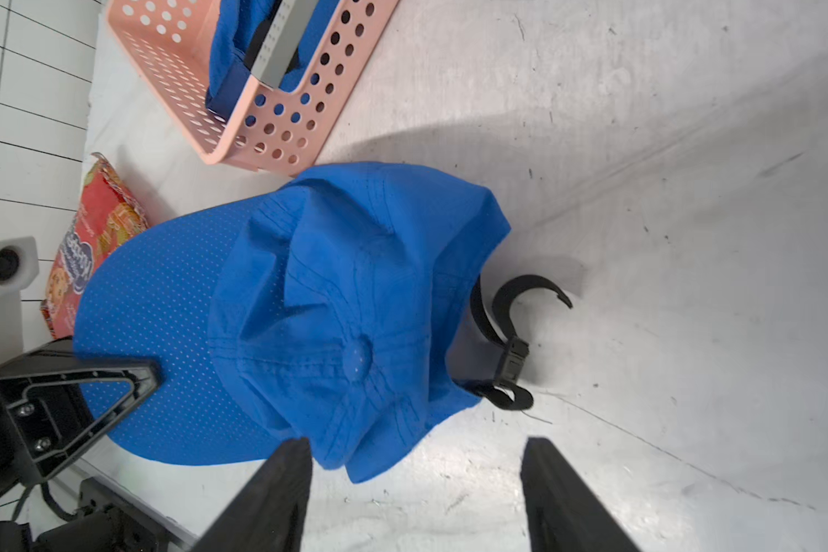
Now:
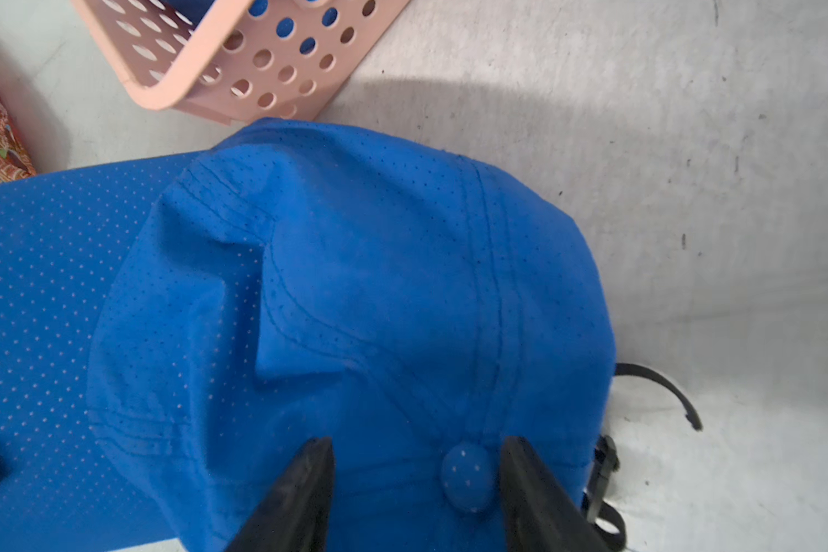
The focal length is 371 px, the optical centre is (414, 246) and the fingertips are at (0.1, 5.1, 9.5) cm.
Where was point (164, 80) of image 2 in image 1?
[216, 149]
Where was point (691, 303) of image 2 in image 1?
[542, 211]
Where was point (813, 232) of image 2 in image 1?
[602, 144]
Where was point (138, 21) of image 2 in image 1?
[209, 128]
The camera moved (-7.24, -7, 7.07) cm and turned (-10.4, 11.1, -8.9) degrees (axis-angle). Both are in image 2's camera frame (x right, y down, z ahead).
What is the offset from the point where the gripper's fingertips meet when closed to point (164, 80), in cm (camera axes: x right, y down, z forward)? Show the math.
In image 1: (216, 149)
Lens distortion: small
With the camera's turn undone = (216, 149) rotated by (10.4, -11.1, 8.9) degrees = (118, 9)
Shift in y = 9 - 80 = -71 px
Pixels from centre = 9 - 246 = -237 px
Depth = (focal length × move down - pixels from centre × move ahead) / shift = (371 × (-7) - (-237) × 7.07) / (-71) = (-2597 - (-1675.59)) / (-71) = -921.41 / (-71) = 13.0 cm
Right of the camera ≈ -8.8 cm
Down from the camera ≈ -5.4 cm
Offset = (right, down, depth) - fingertips = (-8.8, -5.4, 13.0) - (0.1, 5.1, 9.5) = (-8.9, -10.5, 3.5) cm
Between the fingers? no
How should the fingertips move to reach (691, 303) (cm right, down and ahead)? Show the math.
In image 1: (542, 211)
Lens distortion: small
With the camera's turn undone = (542, 211) rotated by (10.4, -11.1, 8.9) degrees = (477, 159)
Shift in x = 477 - 691 = -214 px
Pixels from centre = 477 - 414 = 63 px
Depth = (focal length × move right - pixels from centre × move ahead) / shift = (371 × (-7.24) - 63 × 7.07) / (-214) = (-2686.04 - 445.41) / (-214) = -3131.45 / (-214) = 14.6 cm
Right of the camera ≈ 10.9 cm
Down from the camera ≈ 2.1 cm
Offset = (right, down, depth) - fingertips = (10.9, 2.1, 14.6) - (0.1, 5.1, 9.5) = (10.8, -3.0, 5.1) cm
Between the fingers? no
